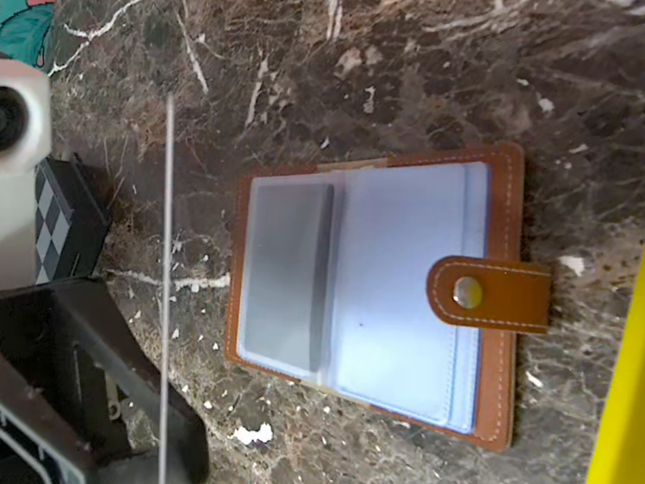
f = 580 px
lens-to-spot at (x=537, y=141) distance - 9.6 in.
the spot at (x=346, y=446) camera range - 11.3 in.
Distance (the spot at (x=28, y=218), the spot at (x=537, y=141)) - 7.4 in.
the spot at (x=245, y=93) camera range - 14.3 in.
estimated 3D distance, the spot at (x=348, y=15) to the spot at (x=164, y=381) - 8.8 in.
